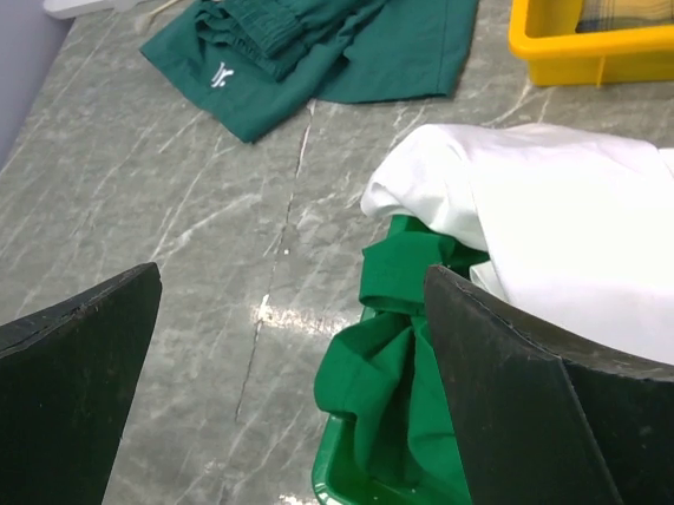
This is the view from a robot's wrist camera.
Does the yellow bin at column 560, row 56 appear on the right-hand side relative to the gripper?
Yes.
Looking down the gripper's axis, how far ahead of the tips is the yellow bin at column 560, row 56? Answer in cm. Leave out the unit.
22.0
